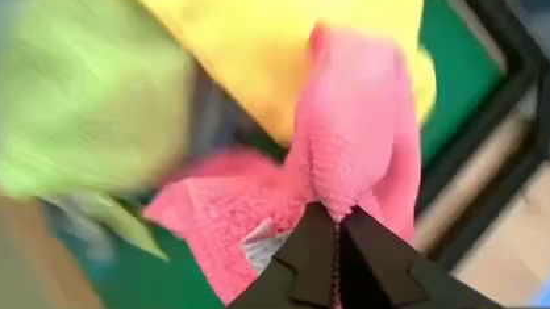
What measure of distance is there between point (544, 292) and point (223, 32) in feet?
1.194

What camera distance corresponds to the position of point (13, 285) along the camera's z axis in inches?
8.93

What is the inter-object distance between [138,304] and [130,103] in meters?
0.140

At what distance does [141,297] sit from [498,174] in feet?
0.939

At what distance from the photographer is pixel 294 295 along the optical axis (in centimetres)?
6.2

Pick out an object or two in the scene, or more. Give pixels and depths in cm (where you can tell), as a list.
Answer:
- yellow towel (261, 1): 25.7 cm
- pale green towel (78, 94): 19.7 cm
- pink towel (348, 147)

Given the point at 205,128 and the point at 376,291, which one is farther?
the point at 205,128

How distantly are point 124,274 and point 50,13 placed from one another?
0.156m

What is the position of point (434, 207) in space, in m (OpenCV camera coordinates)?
(0.126, 0.041, 0.330)

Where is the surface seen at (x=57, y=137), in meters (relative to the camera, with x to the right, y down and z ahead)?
(-0.100, -0.008, 0.197)

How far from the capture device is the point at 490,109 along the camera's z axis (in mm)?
326

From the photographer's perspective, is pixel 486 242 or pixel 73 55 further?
pixel 486 242

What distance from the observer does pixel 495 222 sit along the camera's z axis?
33.6 centimetres

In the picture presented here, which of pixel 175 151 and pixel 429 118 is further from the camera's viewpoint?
pixel 429 118

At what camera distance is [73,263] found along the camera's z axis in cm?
25.1

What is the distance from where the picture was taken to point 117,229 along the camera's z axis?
24.9 cm

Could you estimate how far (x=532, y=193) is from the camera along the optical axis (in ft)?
1.158

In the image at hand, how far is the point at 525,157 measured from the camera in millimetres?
338
